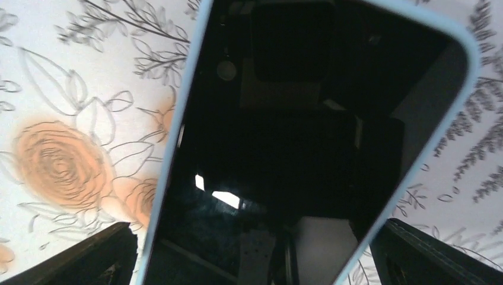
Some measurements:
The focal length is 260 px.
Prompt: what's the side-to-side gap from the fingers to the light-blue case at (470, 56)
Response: right 2.3in

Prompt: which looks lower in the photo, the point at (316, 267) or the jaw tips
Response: the point at (316, 267)

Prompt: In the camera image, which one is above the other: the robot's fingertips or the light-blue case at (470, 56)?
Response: the light-blue case at (470, 56)

